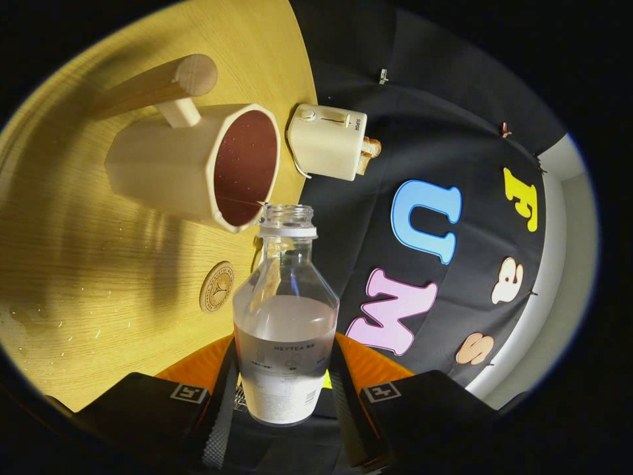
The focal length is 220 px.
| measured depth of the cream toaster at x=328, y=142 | 39.3 centimeters |
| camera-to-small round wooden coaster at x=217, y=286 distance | 28.2 centimeters |
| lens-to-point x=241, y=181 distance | 13.5 centimeters |
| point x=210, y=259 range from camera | 26.7 centimeters |
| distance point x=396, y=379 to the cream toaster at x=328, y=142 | 43.1 centimeters |
